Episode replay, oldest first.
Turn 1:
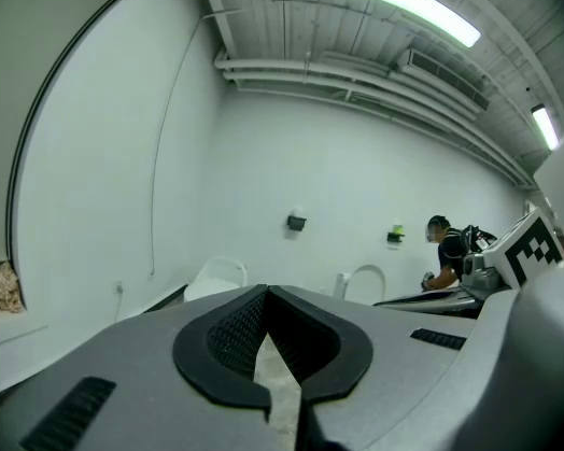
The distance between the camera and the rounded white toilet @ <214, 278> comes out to 128 centimetres.
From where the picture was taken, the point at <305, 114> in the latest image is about 156 centimetres away.
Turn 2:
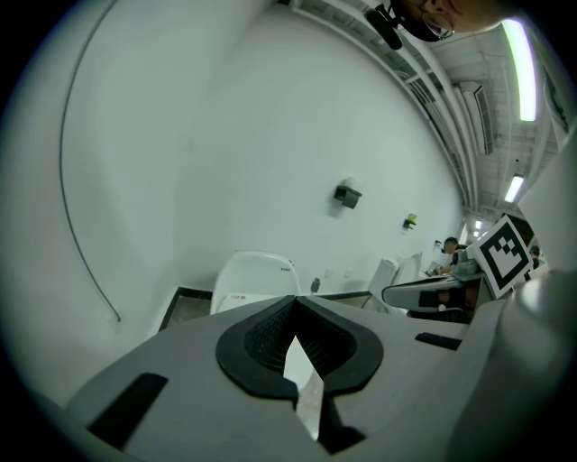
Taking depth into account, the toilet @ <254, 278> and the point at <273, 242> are 37 centimetres apart.
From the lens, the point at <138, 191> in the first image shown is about 78 centimetres away.
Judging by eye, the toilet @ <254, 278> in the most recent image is 59 centimetres from the camera.
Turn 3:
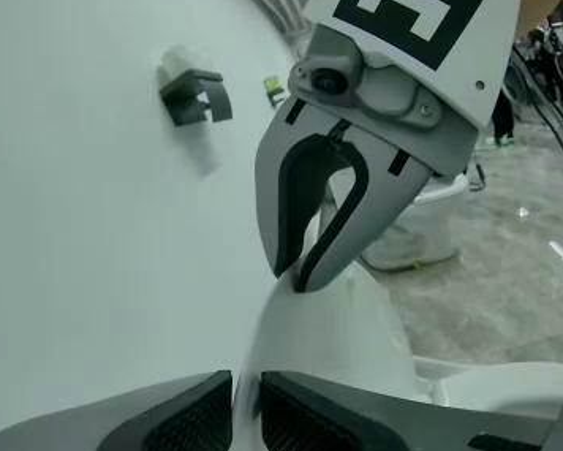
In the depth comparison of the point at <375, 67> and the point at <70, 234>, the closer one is the point at <375, 67>.
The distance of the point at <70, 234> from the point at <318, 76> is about 33 centimetres.
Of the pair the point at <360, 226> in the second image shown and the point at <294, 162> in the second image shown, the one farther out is the point at <360, 226> in the second image shown.
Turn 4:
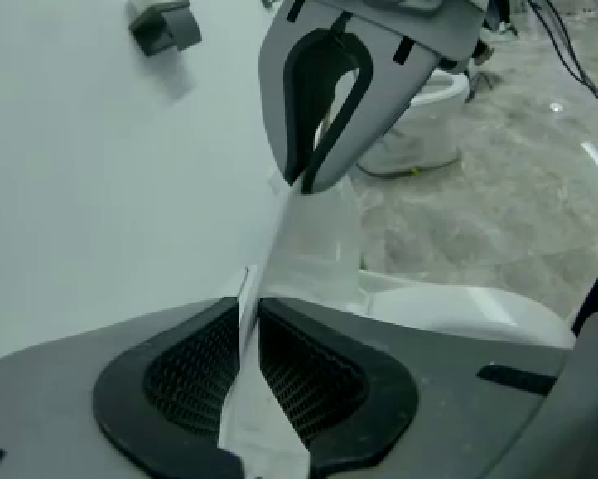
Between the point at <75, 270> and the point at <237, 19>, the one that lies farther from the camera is the point at <237, 19>.
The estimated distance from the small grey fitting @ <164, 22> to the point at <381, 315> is 78 centimetres.
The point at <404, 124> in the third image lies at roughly 11 centimetres from the camera.
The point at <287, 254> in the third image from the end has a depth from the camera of 100 centimetres.
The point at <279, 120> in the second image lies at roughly 69 centimetres from the camera.
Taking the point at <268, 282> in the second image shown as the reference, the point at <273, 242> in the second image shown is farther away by 32 centimetres.
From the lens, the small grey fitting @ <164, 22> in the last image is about 38 centimetres away.
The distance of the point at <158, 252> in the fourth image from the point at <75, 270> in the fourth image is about 19 centimetres.
